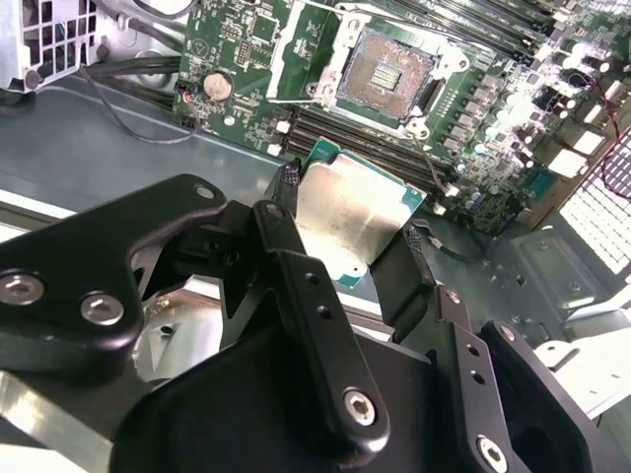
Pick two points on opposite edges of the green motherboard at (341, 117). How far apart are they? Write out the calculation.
Real span ≈ 32.0 cm
Endpoints: (176, 117), (605, 117)
Span in the image = 605 − 176 = 429 px
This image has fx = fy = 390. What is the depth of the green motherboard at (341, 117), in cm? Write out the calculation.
Depth = focal length × real span / span in the image = 390 × 32.0 / 429 = 29.1 cm
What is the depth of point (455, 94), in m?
0.289
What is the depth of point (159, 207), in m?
0.093
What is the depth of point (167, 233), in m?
0.089
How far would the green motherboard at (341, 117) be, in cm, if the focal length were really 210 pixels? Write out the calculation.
Depth = focal length × real span / span in the image = 210 × 32.0 / 429 = 15.7 cm
